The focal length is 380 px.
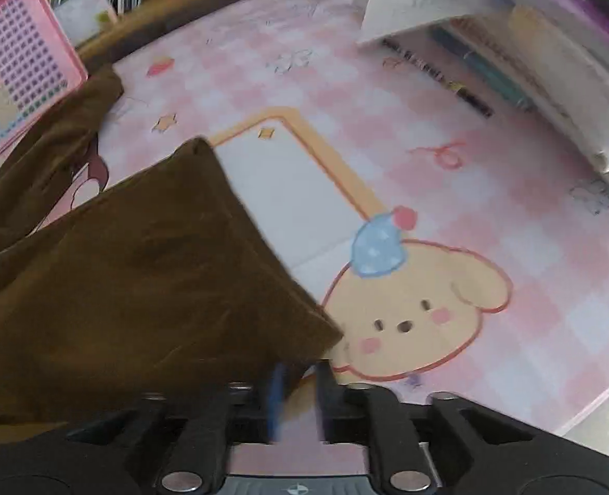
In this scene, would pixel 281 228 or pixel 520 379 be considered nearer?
pixel 520 379

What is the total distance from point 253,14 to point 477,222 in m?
0.40

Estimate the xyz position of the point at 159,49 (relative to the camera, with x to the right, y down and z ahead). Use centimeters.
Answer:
(-18.8, -26.6, 44.2)

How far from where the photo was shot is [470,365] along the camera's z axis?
6.27 inches

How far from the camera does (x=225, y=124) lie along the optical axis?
29.9 cm

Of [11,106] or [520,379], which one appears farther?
[11,106]

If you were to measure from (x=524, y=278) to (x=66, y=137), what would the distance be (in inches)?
15.77

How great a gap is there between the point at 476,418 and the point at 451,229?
0.14m

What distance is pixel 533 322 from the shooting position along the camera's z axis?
16.2 centimetres

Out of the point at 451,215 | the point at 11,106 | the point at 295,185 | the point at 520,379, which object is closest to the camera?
the point at 520,379

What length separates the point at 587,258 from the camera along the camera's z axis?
0.559 ft

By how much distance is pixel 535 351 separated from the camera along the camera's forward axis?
0.506ft

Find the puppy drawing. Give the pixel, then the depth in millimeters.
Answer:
[417, 310], 181 millimeters

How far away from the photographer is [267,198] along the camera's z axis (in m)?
0.24

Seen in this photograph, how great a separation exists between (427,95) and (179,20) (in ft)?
1.42

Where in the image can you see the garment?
(126, 284)

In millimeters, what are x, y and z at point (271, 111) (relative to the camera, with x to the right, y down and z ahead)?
(-25, -108, 293)

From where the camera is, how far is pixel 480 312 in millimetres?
172

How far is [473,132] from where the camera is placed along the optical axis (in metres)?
0.24
